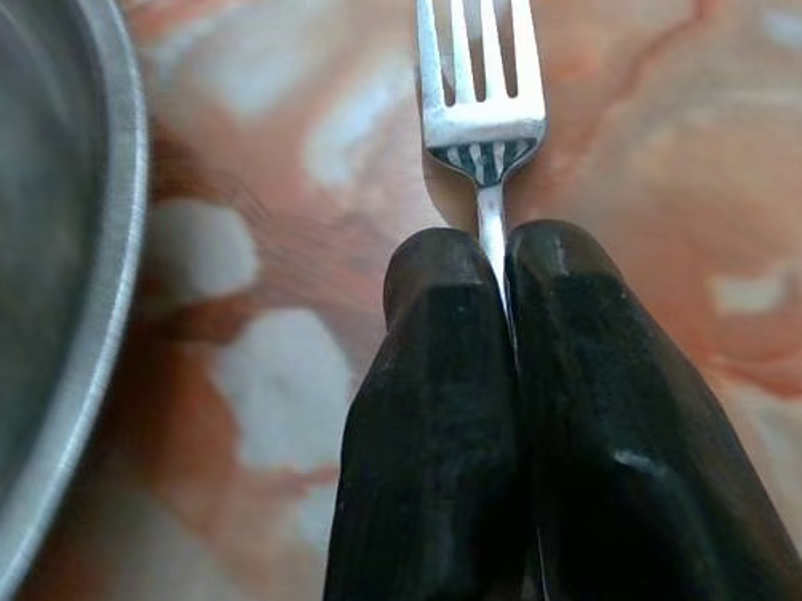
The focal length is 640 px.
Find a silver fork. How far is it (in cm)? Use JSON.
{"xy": [486, 138], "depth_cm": 12.7}
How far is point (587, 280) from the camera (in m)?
0.074
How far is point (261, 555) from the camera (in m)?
0.093
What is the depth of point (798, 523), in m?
0.095
